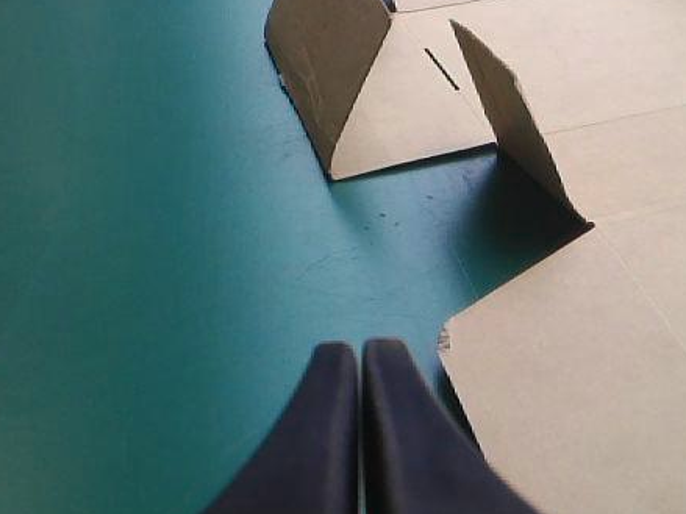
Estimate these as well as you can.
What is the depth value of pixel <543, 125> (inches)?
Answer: 18.2 inches.
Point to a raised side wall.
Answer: <327, 36>
